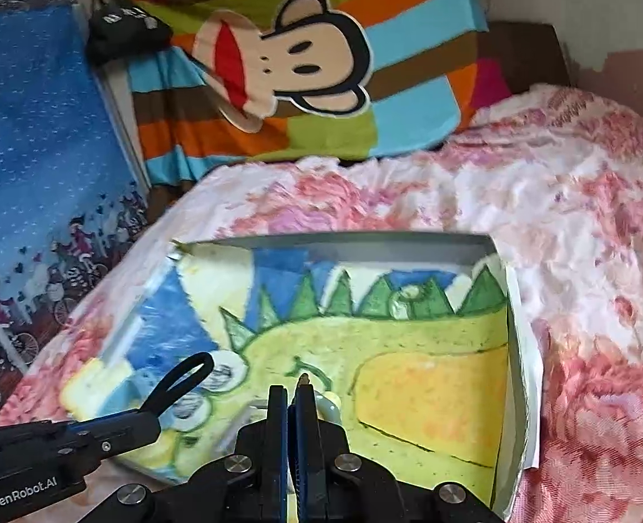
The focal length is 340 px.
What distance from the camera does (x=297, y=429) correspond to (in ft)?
0.300

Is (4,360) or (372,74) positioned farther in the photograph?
(372,74)

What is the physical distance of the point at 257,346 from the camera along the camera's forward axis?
0.944ft

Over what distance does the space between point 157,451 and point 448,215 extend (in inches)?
18.78

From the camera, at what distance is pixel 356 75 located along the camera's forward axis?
3.815 ft

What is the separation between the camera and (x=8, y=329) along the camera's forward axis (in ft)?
1.971

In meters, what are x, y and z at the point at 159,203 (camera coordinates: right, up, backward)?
(-0.652, 0.255, -1.272)

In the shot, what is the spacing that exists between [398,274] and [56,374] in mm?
445

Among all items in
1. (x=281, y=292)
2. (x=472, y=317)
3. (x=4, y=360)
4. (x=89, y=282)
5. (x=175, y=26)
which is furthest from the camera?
(x=175, y=26)

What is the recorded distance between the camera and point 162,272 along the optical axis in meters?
0.369

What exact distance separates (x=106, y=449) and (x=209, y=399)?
0.130 metres

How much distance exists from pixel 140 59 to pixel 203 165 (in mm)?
635

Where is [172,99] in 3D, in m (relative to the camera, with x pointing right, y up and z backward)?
(-0.587, 0.693, -1.207)

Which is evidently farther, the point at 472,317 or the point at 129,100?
the point at 129,100

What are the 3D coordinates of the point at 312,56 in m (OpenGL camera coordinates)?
(-0.013, 0.839, -1.213)

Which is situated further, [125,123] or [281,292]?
[125,123]

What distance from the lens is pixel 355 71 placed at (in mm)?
1165

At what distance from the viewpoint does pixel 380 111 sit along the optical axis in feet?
3.629

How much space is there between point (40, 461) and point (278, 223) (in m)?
0.395

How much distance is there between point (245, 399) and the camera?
0.809 feet

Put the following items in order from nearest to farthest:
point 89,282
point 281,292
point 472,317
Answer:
point 472,317, point 281,292, point 89,282

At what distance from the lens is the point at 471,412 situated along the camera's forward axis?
0.197 metres

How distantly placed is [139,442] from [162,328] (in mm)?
192
